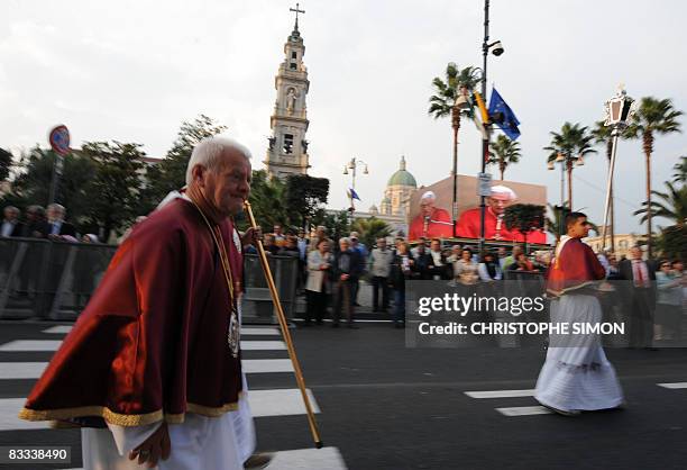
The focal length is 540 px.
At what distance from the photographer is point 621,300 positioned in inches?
400

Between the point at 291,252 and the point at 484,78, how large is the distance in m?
9.18

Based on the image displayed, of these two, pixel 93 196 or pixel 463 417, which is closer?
pixel 463 417

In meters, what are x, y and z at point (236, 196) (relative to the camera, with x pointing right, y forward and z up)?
(-0.44, 2.22, 0.16)

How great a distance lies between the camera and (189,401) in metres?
2.04

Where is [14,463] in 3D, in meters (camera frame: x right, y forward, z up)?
(-2.06, 3.34, -1.43)

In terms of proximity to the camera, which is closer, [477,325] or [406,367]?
[406,367]

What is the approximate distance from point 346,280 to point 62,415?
8.70 meters

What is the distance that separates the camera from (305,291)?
34.7 ft

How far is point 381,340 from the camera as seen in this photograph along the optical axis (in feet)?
29.4

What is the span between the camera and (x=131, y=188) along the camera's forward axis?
30734 mm

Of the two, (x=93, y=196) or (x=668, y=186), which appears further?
(x=668, y=186)

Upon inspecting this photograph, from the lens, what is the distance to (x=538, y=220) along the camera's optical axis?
123 ft

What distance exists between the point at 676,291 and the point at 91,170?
1070 inches

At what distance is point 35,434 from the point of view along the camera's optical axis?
3773 mm

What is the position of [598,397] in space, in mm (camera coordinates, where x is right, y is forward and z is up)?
(2407, 5043, -1529)

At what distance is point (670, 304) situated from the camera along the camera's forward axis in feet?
33.6

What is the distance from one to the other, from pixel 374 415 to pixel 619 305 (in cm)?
764

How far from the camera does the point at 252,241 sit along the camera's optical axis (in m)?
2.98

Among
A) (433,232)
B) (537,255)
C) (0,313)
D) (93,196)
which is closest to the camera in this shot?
(0,313)

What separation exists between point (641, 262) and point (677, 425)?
6.21 metres

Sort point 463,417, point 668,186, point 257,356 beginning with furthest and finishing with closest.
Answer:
point 668,186 > point 257,356 > point 463,417

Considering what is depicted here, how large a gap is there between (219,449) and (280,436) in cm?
190
